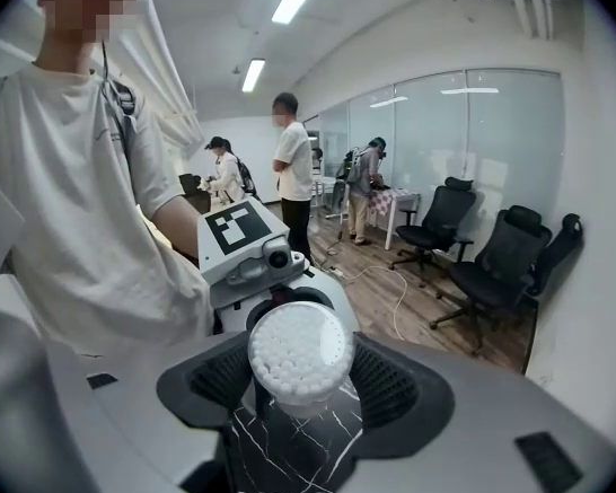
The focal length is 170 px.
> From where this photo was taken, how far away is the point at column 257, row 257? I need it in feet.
0.5 ft
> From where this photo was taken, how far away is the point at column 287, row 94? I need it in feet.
3.5 ft
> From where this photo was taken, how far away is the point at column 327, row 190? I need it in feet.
14.3 ft
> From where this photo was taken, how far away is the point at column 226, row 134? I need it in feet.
13.5 ft
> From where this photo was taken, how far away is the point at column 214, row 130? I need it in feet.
12.9 ft
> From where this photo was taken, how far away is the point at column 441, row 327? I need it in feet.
4.0 ft
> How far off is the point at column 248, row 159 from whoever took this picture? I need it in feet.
15.2 ft
